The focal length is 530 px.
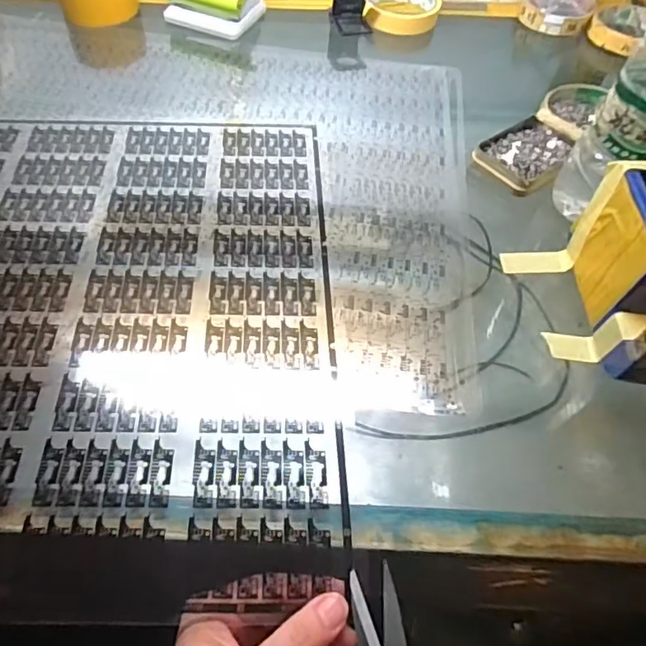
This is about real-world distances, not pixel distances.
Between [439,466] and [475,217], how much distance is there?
280mm

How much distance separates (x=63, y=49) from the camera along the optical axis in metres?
0.553

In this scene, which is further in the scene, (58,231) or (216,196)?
(216,196)

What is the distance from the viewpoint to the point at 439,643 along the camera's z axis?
3.164 feet

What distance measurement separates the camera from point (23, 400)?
1.044ft

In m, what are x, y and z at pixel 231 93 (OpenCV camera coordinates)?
(-0.094, -0.234, 0.521)

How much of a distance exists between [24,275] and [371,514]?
0.289 metres

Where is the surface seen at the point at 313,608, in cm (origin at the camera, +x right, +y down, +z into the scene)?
(-0.6, 14.2, 28.0)

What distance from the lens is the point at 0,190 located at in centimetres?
41.3

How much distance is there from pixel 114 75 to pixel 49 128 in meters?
0.106

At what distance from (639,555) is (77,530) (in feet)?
0.998

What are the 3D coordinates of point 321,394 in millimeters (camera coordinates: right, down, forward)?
(-2, 44, 342)

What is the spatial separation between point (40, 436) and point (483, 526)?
261 mm

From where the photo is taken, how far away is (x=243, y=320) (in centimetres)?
36.7

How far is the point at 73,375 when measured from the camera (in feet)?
1.093

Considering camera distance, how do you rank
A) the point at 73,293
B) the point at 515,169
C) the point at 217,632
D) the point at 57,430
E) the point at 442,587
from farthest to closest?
the point at 442,587 > the point at 515,169 > the point at 73,293 > the point at 57,430 > the point at 217,632

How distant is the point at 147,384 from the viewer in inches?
13.15

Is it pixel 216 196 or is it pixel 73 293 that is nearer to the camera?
pixel 73 293

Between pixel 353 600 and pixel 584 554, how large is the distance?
0.426 ft

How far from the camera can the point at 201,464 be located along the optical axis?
0.308 metres

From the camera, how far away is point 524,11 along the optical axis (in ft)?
2.121

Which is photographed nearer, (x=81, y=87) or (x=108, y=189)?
(x=108, y=189)

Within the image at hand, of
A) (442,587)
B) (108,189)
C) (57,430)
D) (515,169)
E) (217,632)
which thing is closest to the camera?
(217,632)
